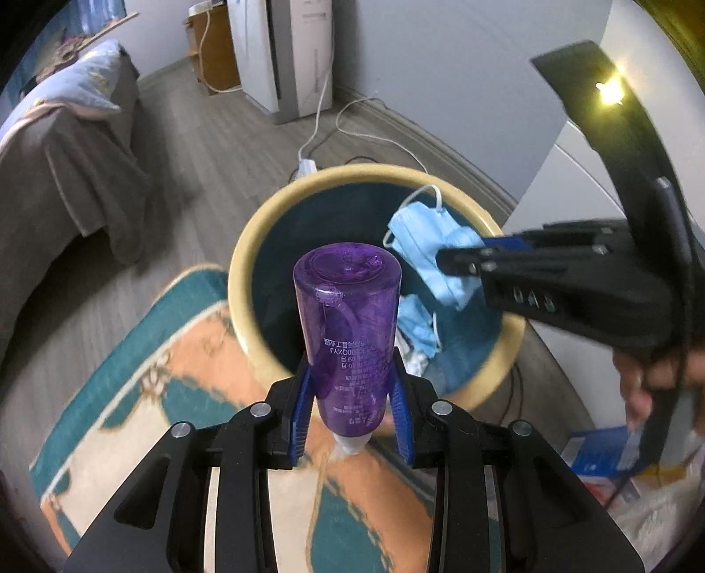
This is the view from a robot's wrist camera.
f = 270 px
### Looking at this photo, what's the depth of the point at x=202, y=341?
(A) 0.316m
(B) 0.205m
(B)

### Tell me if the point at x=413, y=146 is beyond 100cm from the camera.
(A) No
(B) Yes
(A)

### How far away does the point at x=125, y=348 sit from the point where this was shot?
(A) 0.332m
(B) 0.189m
(B)

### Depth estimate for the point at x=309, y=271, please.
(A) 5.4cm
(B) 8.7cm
(B)

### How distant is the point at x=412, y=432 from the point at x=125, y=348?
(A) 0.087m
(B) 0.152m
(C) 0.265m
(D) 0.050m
(C)

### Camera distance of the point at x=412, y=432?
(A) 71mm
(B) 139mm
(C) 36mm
(A)

